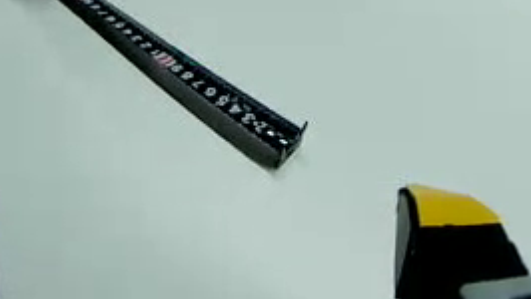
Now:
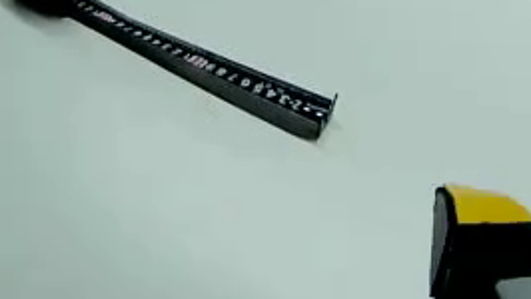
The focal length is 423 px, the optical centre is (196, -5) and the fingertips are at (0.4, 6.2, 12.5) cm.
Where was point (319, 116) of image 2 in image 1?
[282, 144]
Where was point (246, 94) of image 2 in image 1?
[208, 106]
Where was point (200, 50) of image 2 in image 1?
[170, 48]
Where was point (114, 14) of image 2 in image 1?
out of view
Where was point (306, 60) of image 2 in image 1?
[284, 78]
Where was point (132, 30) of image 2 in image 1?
[106, 15]
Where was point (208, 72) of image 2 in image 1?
[174, 74]
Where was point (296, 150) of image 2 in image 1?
[253, 176]
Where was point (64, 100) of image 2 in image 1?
[22, 79]
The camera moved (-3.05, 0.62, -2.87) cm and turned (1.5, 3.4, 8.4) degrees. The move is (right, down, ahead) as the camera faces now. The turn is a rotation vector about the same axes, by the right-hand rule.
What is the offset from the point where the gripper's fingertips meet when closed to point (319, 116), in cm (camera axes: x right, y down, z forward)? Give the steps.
In image 1: (282, 144)
Lens distortion: small
With the camera's turn undone = (282, 144) rotated by (-1.5, -3.4, -8.4) degrees = (278, 142)
Disparity in x = 278 - 319 = -41 px
Pixels from centre = 278 - 196 = 82 px
Depth = (focal length * move right - pixels from centre * move ahead) / disparity = (423 * (-3.05) - 82 * (-2.87)) / (-41) = (-1290.15 - (-235.34)) / (-41) = -1054.81 / (-41) = 25.7 cm
Right of the camera ≈ 7.9 cm
Down from the camera ≈ 7.8 cm
Offset = (right, down, depth) - fingertips = (7.9, 7.8, 25.7) - (0.4, 6.2, 12.5) = (7.5, 1.6, 13.2) cm
Would the fingertips close on that exact spot? no
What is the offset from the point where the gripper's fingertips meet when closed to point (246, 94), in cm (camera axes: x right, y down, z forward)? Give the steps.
In image 1: (208, 106)
Lens distortion: small
With the camera's turn undone = (208, 106) rotated by (-1.5, -3.4, -8.4) degrees = (200, 117)
Disparity in x = 200 - 246 = -46 px
Pixels from centre = 200 - 196 = 4 px
Depth = (focal length * move right - pixels from centre * move ahead) / disparity = (423 * (-3.05) - 4 * (-2.87)) / (-46) = (-1290.15 - (-11.48)) / (-46) = -1278.67 / (-46) = 27.8 cm
Right of the camera ≈ 3.4 cm
Down from the camera ≈ 6.7 cm
Offset = (right, down, depth) - fingertips = (3.4, 6.7, 27.8) - (0.4, 6.2, 12.5) = (3.0, 0.5, 15.3) cm
Would the fingertips close on that exact spot? no
